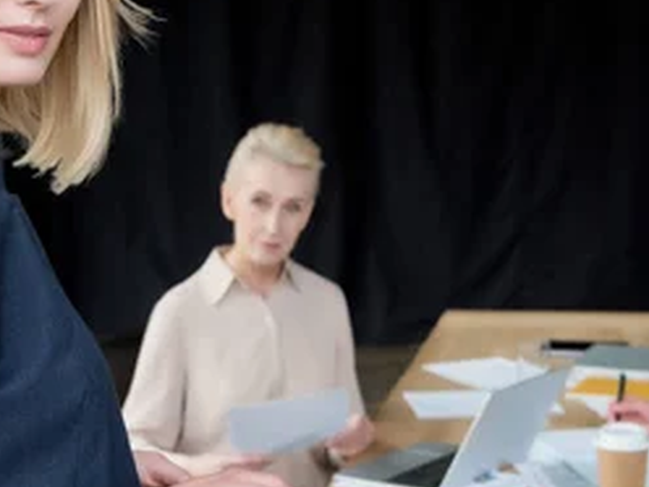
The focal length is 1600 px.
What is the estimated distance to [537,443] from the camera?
2765mm

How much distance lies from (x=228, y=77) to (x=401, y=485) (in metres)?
5.15

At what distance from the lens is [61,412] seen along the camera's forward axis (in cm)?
107

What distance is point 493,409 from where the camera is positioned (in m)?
2.29

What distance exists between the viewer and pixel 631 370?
11.1 ft

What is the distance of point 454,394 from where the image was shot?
320 cm

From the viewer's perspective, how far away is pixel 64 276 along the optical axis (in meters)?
7.56

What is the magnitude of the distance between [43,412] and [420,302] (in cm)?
658

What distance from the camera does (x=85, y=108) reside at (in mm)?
1240

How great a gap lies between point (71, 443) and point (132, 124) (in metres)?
6.51

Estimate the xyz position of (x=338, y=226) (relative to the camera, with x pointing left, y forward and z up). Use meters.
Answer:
(-0.07, 7.54, 0.08)

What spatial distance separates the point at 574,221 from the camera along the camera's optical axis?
7.56 metres

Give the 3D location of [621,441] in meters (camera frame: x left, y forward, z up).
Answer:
(-0.43, 2.32, -0.29)

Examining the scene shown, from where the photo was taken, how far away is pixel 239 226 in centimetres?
311

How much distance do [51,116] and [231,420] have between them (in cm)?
120

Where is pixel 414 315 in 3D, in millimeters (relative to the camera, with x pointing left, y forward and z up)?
(-429, 7598, -342)
